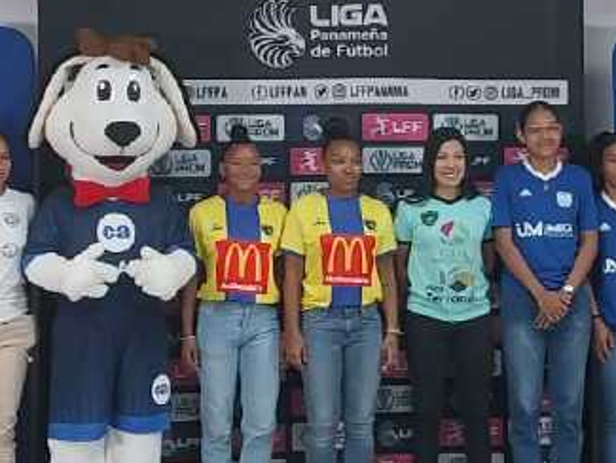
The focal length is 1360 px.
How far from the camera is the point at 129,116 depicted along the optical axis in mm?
4389

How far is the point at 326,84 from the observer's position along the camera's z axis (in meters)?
4.98

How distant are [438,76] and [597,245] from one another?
887 mm

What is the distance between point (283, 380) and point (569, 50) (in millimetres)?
1608

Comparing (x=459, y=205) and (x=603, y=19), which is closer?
(x=459, y=205)

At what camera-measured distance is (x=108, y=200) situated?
446 centimetres

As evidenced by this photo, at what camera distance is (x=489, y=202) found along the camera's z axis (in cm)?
462

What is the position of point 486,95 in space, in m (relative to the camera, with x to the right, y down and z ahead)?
(0.66, -0.50, 5.02)

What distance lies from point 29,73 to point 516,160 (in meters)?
1.77

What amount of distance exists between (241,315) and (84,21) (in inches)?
47.8

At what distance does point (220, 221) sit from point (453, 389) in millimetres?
1075

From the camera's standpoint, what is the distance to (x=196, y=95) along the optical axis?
4.92m

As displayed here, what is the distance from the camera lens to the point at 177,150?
4.92 m

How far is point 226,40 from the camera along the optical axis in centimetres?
494

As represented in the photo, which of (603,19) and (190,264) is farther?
(603,19)

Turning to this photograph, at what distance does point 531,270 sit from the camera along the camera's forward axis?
4.55 meters

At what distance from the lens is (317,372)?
4.53m

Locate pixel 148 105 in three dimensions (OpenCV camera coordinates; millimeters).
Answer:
(-513, -406, 4435)

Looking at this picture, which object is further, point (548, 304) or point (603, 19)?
point (603, 19)

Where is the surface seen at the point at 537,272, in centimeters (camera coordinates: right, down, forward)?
(77, 14, 456)

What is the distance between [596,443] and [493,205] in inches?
39.8
